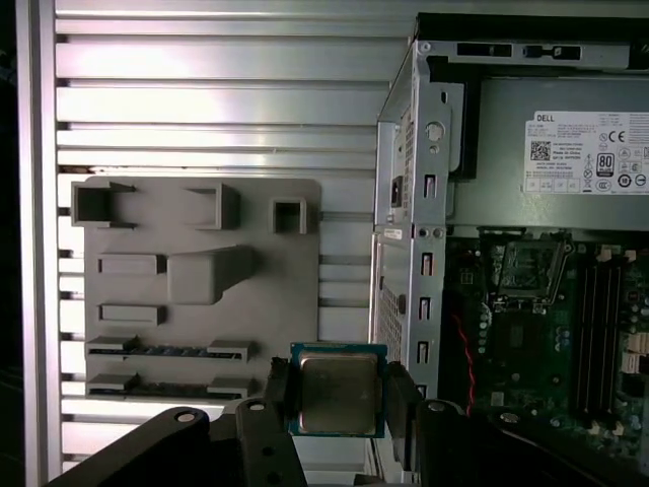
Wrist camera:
Let me know how far beyond the grey fixture plate @ [204, 275] the socket @ [527, 266] sits along the viewing direction. Measure in centimetres. Answer in JSON.
Answer:
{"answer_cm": 12.3}
Let me know how far beyond the cpu @ [337, 392] the spot at pixel [410, 342] sits along the viewing direction. Measure in centimetres. Answer in JSON.
Answer:
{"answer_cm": 4.6}
Give me the range from the camera to the spot at pixel [209, 392]. Measure in centimetres. Answer in JSON.
Answer:
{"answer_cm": 35.7}
